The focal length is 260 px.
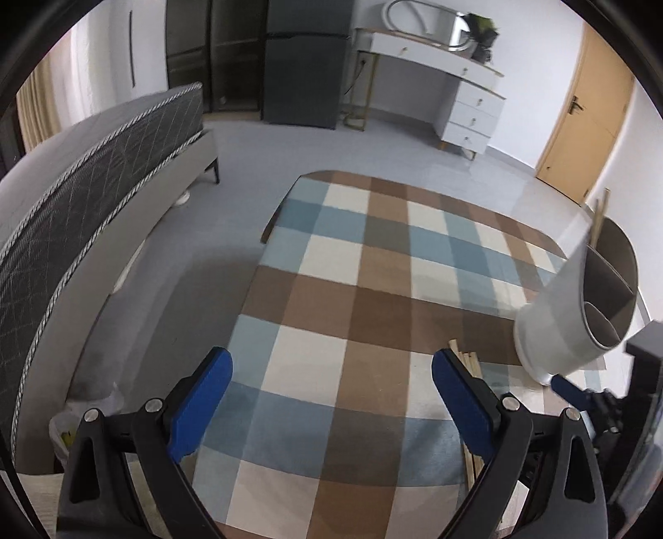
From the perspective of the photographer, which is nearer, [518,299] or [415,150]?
[518,299]

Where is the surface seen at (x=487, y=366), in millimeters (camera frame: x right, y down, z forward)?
(168, 89, 226)

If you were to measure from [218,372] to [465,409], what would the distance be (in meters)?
0.099

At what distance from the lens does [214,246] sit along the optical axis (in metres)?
0.740

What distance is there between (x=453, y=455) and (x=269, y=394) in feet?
0.570

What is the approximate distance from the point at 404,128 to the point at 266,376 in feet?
6.599

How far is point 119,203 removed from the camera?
45.6 cm

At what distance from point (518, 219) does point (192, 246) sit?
5.108 feet

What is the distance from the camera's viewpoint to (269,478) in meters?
0.151

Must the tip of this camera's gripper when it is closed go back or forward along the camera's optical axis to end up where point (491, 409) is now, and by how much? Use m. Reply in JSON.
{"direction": "back", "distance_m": 0.067}

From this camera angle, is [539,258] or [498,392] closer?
[498,392]

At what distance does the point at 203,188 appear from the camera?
91.8 cm

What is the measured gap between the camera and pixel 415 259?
0.305 m

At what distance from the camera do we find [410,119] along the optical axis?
1.678 m

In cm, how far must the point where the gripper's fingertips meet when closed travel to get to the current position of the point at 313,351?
9.6

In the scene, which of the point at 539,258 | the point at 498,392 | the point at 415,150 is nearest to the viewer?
the point at 498,392

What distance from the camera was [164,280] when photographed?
2.110 feet

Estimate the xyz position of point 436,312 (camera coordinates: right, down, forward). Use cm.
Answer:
(11.5, 3.2, 26.1)

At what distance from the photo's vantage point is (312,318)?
0.794ft

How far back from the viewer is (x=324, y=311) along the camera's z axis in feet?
0.812

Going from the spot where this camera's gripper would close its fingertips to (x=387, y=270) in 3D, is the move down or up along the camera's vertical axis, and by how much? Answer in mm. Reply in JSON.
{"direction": "up", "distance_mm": 50}

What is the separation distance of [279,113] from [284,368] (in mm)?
1635

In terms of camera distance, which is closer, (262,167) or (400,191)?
(400,191)

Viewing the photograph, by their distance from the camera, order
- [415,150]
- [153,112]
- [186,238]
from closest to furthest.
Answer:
[153,112]
[186,238]
[415,150]

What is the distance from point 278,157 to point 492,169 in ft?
5.061

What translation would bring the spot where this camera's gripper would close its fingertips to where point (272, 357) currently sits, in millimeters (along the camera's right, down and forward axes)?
(-51, 30, 83)

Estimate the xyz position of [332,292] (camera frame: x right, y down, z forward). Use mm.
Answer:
(2, 10, 262)
